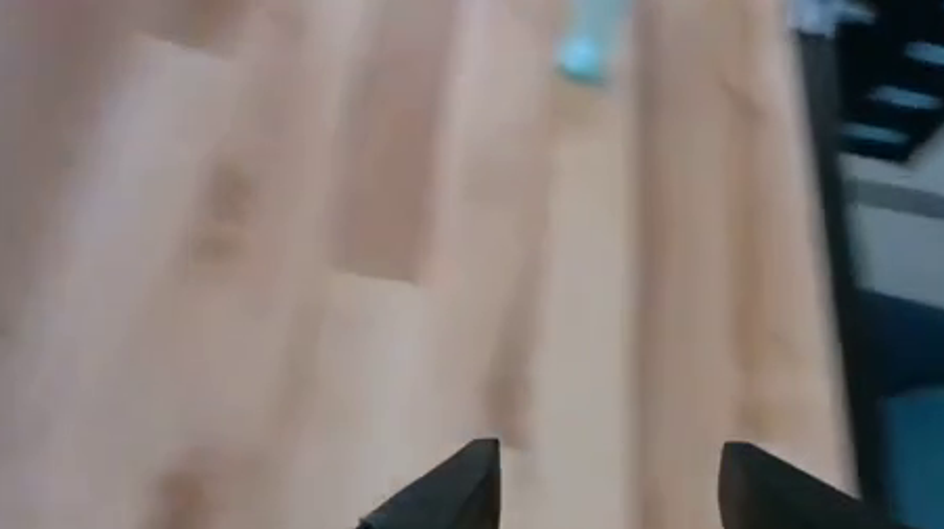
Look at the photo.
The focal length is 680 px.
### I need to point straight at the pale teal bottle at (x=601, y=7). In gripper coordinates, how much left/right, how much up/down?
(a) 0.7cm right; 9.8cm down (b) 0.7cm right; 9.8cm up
(b) 0.7cm right; 9.8cm up

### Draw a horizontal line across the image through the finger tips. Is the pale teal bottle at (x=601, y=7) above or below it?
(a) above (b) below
(a) above

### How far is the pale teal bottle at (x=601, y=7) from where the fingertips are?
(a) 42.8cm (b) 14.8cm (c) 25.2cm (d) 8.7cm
(c) 25.2cm

